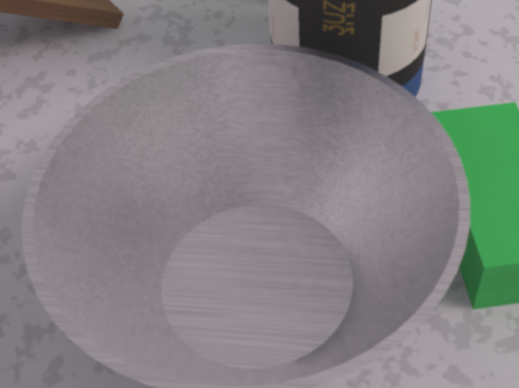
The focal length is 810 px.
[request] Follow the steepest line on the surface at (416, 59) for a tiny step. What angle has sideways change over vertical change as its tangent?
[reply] 0 deg.
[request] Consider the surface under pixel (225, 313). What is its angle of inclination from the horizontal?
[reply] 0 deg.
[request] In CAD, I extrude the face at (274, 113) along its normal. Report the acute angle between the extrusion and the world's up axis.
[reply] 59 deg.
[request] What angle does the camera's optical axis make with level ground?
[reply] 51 deg.
